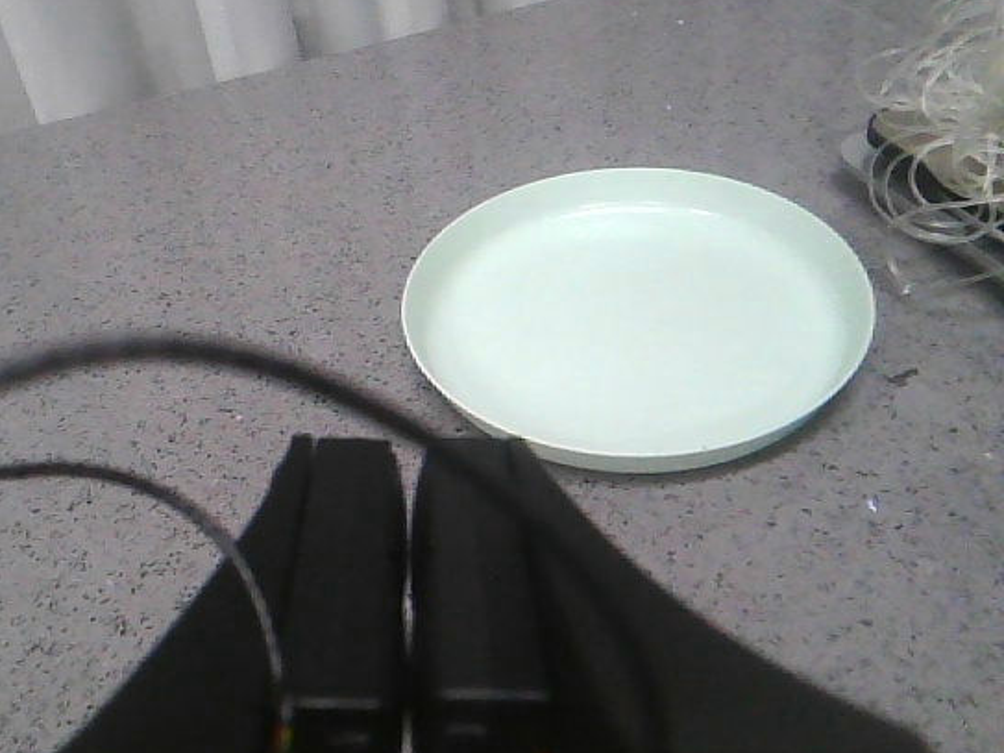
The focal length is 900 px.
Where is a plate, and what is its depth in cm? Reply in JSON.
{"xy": [631, 320], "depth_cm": 37.6}
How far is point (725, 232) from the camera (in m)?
0.41
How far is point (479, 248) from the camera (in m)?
0.42
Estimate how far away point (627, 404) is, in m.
0.34
